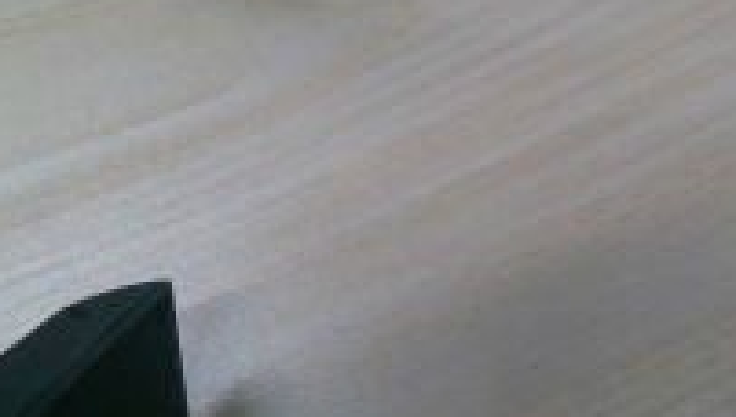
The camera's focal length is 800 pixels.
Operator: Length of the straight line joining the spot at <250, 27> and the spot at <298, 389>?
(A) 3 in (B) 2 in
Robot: (A)
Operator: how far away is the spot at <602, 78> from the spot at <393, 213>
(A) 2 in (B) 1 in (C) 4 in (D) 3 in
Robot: (A)
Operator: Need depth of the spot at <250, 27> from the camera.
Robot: 6 in.
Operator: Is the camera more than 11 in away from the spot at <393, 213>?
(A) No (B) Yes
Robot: (A)
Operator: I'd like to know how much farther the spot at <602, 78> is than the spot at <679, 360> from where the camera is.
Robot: 1 in.
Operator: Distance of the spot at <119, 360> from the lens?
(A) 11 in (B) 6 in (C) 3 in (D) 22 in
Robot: (C)
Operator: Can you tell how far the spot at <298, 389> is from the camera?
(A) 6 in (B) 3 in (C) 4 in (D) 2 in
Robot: (C)
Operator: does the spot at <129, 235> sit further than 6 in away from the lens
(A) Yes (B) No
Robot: (B)
